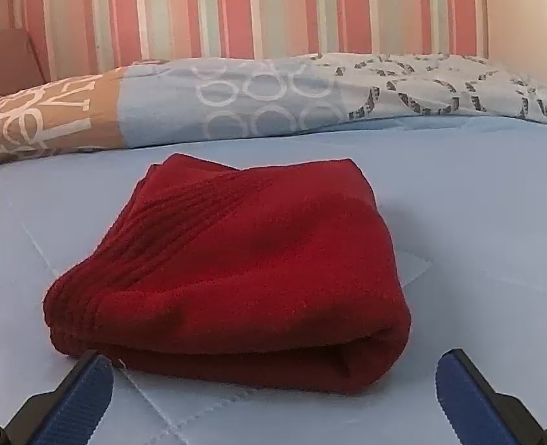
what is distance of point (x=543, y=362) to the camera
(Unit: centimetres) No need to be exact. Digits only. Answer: 18
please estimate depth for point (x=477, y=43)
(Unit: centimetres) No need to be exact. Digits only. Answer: 157
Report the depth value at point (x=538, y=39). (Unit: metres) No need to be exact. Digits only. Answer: 1.13
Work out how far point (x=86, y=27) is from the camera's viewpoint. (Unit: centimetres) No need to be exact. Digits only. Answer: 161
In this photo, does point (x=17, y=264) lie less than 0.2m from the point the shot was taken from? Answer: no
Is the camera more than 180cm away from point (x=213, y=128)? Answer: no
